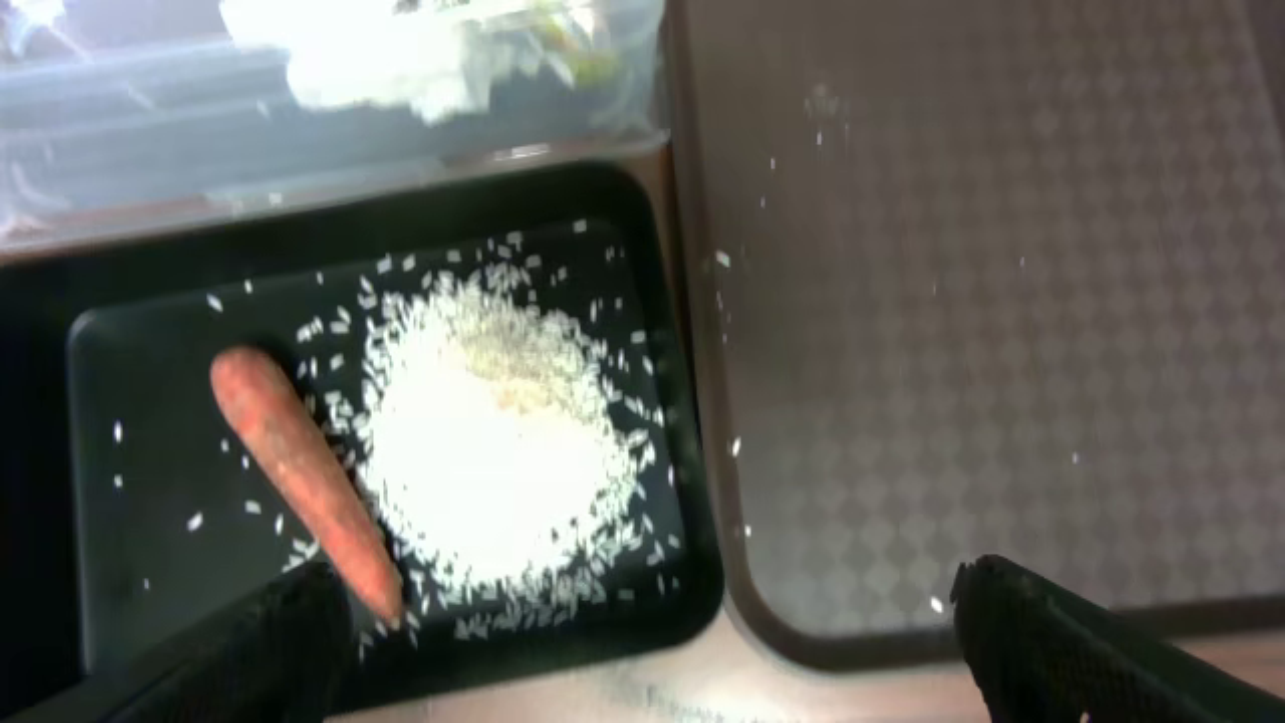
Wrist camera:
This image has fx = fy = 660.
> Suppose the planner flips the frame vertically. Which side, left or right, holds the carrot?
left
> Pushing the carrot leftward: does that bring it nearer the image centre?
no
> If this photo were printed and then turned round through a full circle, which side would the black tray located at (149, 332) be on, left or right?
left
